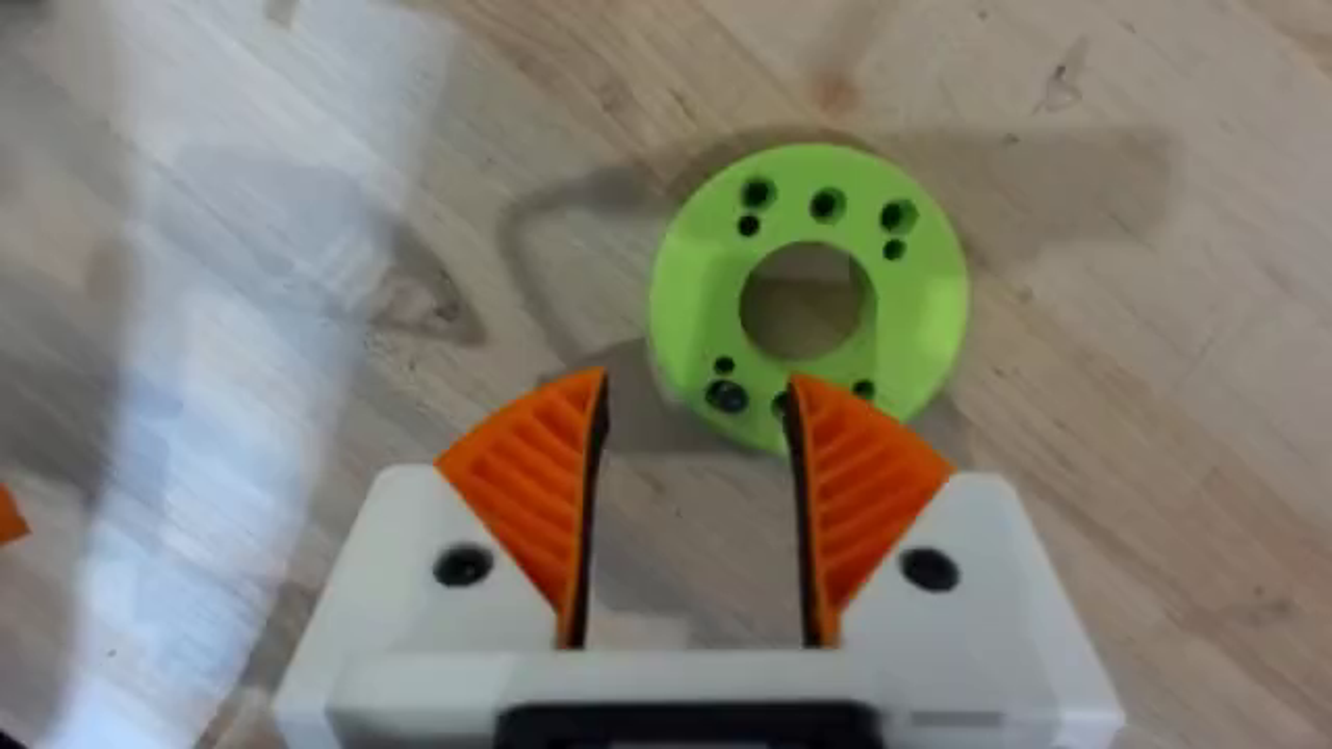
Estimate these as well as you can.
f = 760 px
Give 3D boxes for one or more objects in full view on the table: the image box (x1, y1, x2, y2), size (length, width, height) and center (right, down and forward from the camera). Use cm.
- green plastic ring: [649, 144, 970, 454]; [9.0, 8.3, 1.6]; [4.0, -2.4, 22.4] cm

